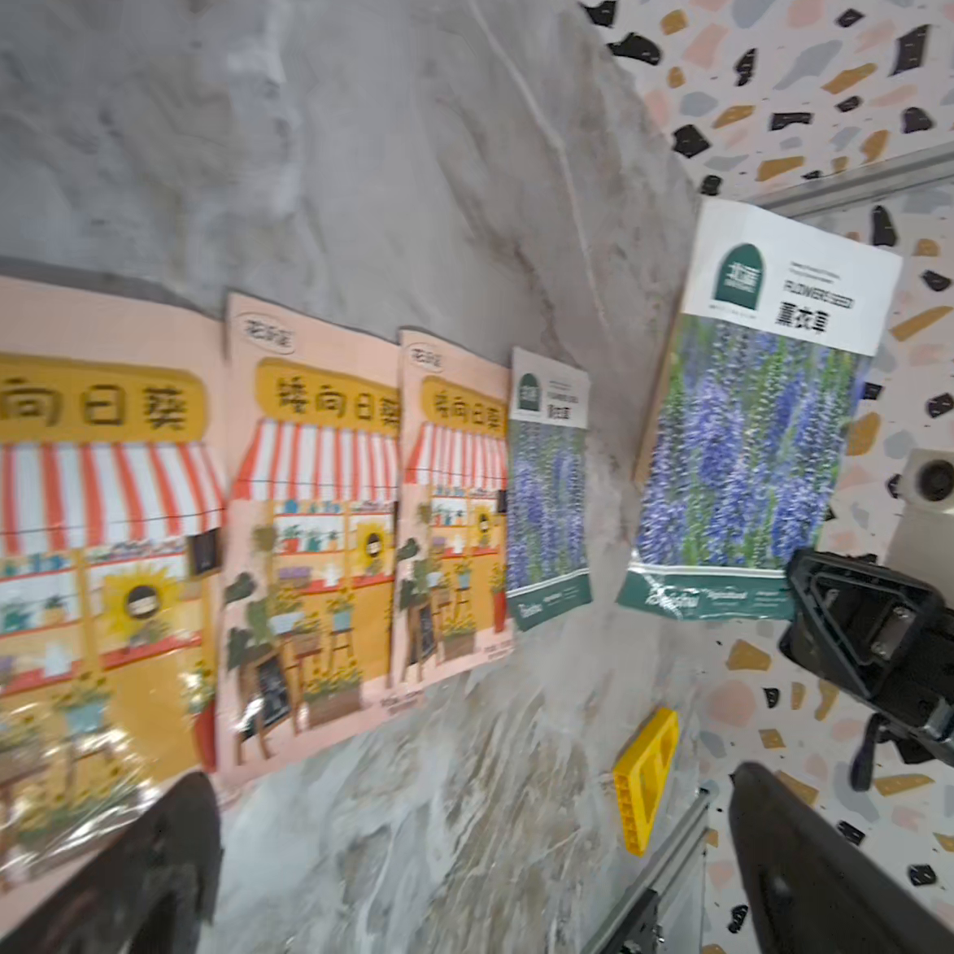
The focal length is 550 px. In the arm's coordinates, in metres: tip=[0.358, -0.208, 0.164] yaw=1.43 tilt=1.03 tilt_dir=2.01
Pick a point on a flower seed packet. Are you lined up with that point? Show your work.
Flower seed packet: pixel (777, 328)
Where the gripper would land, going straight down: (120, 658)
Error right in the image ≈ 0.218 m
Error up in the image ≈ 0.124 m
Image right, in the arm's axes = (cos(yaw), sin(yaw)) = (cos(1.43), sin(1.43)) = (0.140, 0.990)
Image up, in the arm's axes = (-sin(yaw), cos(yaw)) = (-0.990, 0.140)
Move = error right × image right + error up × image up = 0.218 × (0.140, 0.990) + 0.124 × (-0.990, 0.140) = (-0.092, 0.233) m
New position = tip + move = (0.358, -0.208) + (-0.092, 0.233) = (0.266, 0.025) m
Distance to move = √((-0.092)² + 0.233²) = 0.251 m
Lined up (within 0.02 m)? 0.251 ≥ 0.02, so no
